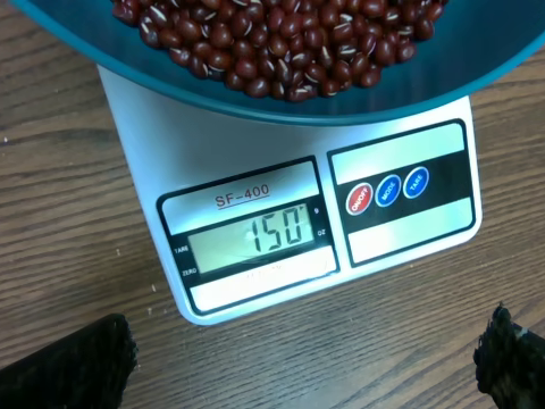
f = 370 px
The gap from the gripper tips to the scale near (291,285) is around 7.5 cm.
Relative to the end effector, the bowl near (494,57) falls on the right.
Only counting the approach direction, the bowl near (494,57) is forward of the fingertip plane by 3.4 cm.
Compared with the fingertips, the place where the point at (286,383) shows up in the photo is lower.
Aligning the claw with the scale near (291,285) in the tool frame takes 0.9 cm left and 3.5 cm down.
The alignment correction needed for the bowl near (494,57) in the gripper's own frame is 4.9 cm right and 6.5 cm up.
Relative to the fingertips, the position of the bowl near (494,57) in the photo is higher.
